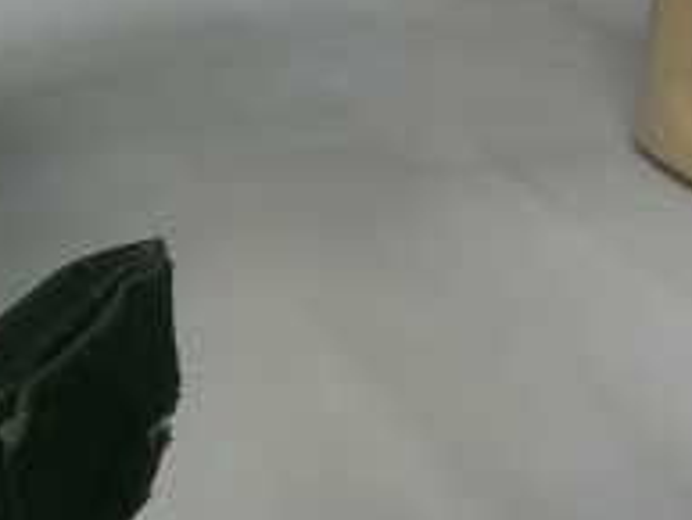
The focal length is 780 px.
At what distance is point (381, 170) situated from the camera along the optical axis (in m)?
0.31

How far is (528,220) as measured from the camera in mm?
282

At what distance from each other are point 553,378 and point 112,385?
176mm

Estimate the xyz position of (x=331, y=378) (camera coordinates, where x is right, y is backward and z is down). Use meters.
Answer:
(-0.004, -0.241, 0.036)

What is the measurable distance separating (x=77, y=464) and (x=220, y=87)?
0.32 meters

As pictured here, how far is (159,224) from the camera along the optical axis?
302 mm

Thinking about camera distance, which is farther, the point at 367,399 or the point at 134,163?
the point at 134,163

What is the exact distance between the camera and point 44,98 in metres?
0.38

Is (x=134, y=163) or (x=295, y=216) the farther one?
(x=134, y=163)

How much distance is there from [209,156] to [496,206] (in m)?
0.12

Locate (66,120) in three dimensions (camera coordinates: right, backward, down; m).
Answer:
(-0.125, -0.362, -0.063)

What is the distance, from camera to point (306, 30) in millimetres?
405

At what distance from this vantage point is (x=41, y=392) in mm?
69

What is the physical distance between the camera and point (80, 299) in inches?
3.11

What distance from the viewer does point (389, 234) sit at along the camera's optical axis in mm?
285

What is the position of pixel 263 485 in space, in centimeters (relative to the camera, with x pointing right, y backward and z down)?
(-2.2, -21.6, 6.1)

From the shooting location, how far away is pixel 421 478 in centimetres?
21.2

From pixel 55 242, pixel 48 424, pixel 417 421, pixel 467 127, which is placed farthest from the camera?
pixel 467 127

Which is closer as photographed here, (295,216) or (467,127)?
(295,216)

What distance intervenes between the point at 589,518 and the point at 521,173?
145 mm

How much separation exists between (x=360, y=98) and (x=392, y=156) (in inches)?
1.86

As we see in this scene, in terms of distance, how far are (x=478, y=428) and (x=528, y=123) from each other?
6.13 inches

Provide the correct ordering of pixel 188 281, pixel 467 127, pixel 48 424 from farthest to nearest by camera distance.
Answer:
pixel 467 127
pixel 188 281
pixel 48 424
